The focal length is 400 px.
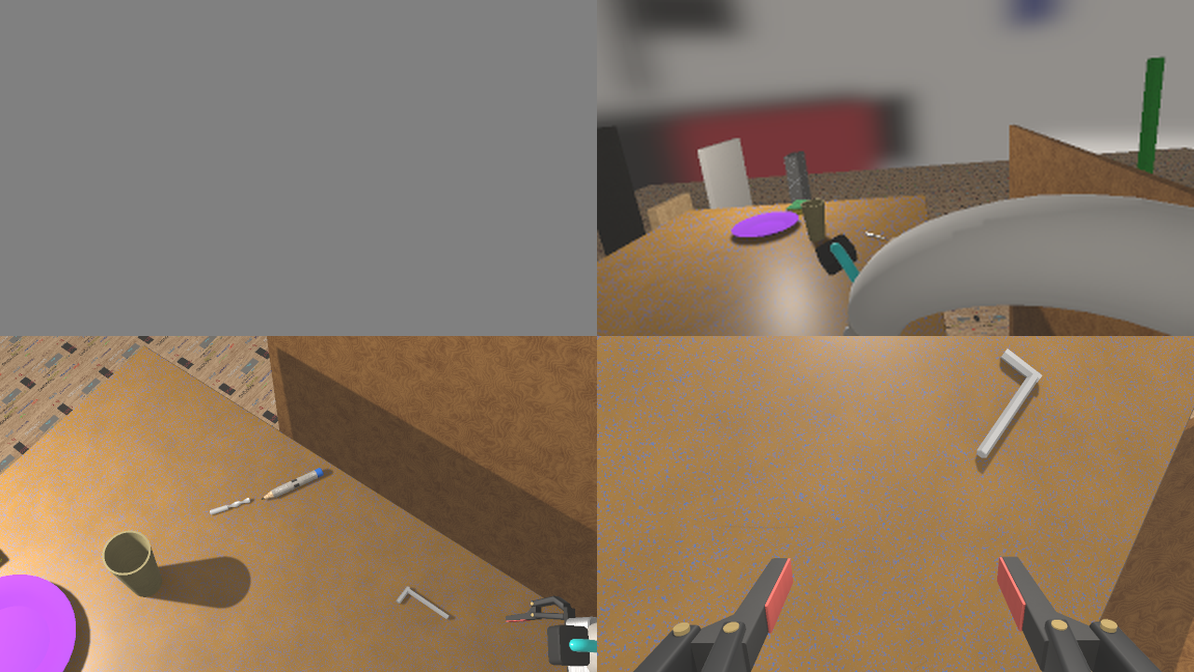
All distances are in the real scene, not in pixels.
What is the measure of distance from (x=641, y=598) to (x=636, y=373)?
0.118 metres

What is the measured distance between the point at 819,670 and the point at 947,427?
155 millimetres

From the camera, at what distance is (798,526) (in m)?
0.211

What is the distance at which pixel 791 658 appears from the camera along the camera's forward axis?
19.4cm

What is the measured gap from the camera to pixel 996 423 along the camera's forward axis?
252mm

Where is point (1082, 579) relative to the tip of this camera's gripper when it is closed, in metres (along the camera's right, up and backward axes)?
(0.113, -0.017, -0.072)

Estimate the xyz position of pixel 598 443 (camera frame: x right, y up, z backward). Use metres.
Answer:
(-0.148, 0.030, -0.200)

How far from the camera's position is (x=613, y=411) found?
0.673ft

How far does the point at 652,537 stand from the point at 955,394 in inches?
7.39

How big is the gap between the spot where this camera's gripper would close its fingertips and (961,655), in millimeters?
78

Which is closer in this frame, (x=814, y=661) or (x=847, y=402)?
(x=814, y=661)

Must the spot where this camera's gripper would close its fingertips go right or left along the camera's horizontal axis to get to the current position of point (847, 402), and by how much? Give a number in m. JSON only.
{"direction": "left", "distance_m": 0.028}

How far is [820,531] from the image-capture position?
8.40 inches

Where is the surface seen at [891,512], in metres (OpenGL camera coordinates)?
(-0.002, -0.005, -0.225)

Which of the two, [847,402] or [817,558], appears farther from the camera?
[847,402]

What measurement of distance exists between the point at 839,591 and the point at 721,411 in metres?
0.116

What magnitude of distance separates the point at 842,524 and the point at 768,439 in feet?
0.201

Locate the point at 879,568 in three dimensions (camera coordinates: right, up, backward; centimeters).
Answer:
(-0.9, -3.4, -21.5)

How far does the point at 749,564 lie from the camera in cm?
20.1

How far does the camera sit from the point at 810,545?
21.0 centimetres

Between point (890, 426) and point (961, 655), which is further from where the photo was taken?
point (890, 426)

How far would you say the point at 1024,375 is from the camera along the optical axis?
0.269m

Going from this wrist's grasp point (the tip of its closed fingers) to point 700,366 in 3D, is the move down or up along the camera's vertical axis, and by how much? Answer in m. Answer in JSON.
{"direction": "up", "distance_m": 0.103}

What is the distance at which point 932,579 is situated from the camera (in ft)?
0.723

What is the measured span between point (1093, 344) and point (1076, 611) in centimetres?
19.2
